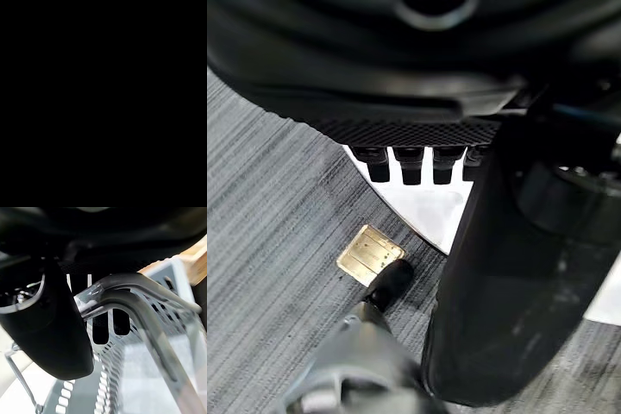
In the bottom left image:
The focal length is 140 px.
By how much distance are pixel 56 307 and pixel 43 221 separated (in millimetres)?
29

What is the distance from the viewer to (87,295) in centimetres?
8.6

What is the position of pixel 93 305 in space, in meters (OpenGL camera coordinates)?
(-0.007, 0.003, -0.087)

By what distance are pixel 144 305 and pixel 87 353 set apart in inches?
1.73

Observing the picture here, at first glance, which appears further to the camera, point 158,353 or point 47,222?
point 158,353

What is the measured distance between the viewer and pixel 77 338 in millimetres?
68

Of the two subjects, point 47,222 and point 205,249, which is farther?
point 205,249

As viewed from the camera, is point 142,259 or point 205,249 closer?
point 142,259

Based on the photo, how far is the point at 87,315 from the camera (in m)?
0.092

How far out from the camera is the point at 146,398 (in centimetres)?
32.7

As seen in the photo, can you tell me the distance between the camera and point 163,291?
0.116m

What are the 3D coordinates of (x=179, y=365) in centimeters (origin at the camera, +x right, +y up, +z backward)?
(5.4, -4.0, -10.6)

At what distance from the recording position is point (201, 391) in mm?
196

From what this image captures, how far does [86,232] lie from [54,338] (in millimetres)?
44

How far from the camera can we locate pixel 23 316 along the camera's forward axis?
0.049 meters

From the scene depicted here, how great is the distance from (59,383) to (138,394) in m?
0.196

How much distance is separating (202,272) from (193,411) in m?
0.336

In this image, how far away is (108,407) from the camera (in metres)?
0.295

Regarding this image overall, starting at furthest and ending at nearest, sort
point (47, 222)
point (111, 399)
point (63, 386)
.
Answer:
1. point (111, 399)
2. point (63, 386)
3. point (47, 222)

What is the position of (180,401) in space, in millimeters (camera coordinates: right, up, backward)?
(55, -66, -104)

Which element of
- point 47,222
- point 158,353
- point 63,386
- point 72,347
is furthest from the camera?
point 63,386

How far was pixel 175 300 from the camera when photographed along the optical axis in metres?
0.148
